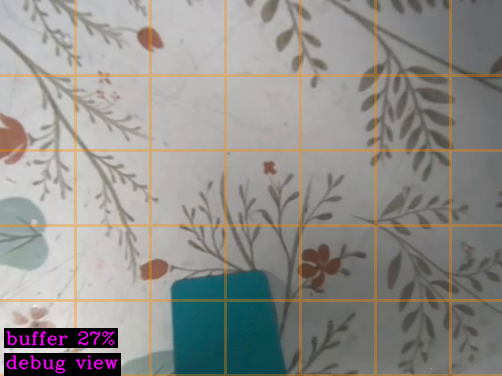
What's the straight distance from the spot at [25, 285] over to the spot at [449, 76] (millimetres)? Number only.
141

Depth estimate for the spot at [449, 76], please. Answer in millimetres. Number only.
124

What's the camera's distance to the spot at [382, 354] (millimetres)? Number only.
125

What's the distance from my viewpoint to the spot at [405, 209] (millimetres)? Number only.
124

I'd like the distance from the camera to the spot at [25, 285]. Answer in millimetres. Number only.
105

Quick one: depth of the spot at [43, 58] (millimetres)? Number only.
103

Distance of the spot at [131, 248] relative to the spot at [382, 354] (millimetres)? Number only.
88

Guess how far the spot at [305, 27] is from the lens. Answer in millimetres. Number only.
115

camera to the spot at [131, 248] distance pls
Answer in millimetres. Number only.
109

